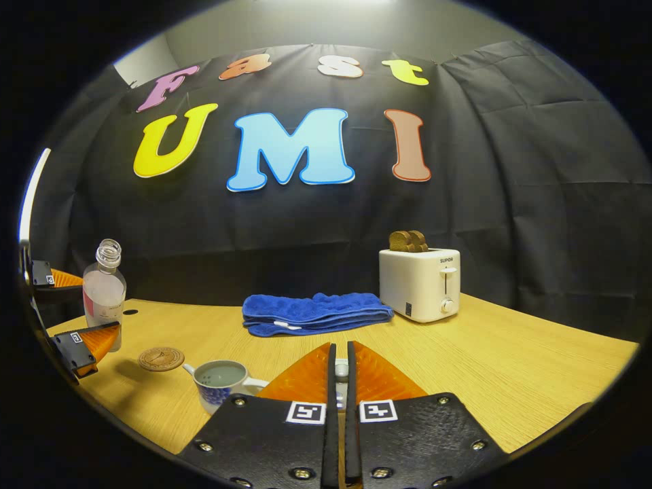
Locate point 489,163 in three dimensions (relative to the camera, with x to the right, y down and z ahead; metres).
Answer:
(0.571, -0.336, 0.563)

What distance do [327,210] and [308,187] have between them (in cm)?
10.0

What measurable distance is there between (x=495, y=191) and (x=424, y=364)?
66.9cm

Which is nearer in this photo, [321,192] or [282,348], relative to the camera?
[282,348]

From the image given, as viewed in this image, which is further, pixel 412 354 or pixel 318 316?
pixel 318 316

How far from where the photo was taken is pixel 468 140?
624 millimetres

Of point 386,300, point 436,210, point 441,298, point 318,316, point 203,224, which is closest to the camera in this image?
point 441,298

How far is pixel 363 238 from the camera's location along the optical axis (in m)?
0.655

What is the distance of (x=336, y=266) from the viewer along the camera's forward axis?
25.42 inches

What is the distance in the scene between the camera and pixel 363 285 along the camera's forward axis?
656mm

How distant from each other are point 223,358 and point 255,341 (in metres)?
0.089

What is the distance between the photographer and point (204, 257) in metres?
0.600

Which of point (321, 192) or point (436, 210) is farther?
point (436, 210)

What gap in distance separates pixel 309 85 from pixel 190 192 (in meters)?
0.659

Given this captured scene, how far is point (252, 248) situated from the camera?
61.7 centimetres

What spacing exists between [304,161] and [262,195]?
0.576ft

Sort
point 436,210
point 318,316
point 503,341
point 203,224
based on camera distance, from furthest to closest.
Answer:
point 436,210 → point 203,224 → point 318,316 → point 503,341

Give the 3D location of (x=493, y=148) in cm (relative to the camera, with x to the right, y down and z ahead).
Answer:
(59.2, -40.3, 53.8)

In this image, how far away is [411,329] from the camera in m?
0.377

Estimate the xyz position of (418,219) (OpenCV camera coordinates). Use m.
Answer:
(0.308, -0.099, 0.683)

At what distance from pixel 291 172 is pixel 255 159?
0.135m

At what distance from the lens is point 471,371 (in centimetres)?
19.2

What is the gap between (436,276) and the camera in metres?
0.386
